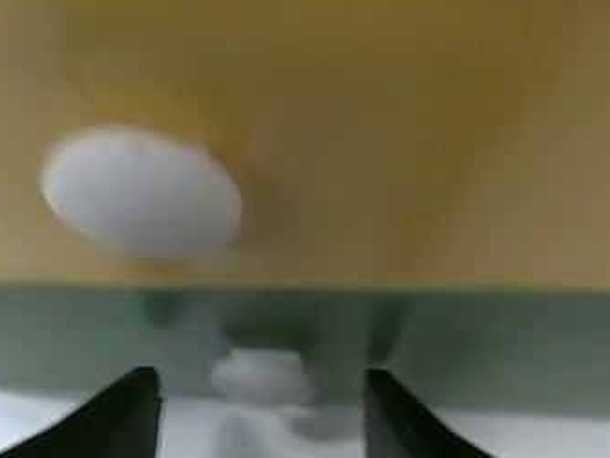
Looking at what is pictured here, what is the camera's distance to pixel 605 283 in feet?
0.314

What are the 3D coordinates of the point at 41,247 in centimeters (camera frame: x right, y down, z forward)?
(-3.8, 0.3, 10.2)

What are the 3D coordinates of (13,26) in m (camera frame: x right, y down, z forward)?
(-0.027, -0.019, 0.067)

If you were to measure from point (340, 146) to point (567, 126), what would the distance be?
0.072ft

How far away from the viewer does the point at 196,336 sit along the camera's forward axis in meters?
0.131

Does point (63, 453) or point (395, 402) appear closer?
point (63, 453)

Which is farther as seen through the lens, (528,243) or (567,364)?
(567,364)

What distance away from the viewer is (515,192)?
0.259 feet

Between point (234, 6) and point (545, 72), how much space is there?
2.7cm

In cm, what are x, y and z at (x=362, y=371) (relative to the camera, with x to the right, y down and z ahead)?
(1.1, 2.9, 14.3)

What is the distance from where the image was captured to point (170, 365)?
15.1 cm

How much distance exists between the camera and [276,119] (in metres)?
0.072

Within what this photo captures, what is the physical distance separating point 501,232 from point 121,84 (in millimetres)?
46

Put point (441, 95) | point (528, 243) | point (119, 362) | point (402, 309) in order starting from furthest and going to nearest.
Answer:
point (119, 362), point (402, 309), point (528, 243), point (441, 95)

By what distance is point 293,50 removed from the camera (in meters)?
0.064

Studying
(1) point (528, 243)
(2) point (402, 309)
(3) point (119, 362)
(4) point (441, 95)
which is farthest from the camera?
(3) point (119, 362)

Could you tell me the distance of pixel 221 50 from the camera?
0.065 m

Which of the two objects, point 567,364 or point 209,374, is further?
point 209,374

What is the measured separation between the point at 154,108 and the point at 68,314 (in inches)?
2.56

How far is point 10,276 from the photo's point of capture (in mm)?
112

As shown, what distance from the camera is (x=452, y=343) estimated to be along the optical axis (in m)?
0.123

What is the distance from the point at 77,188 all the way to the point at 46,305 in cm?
5.5
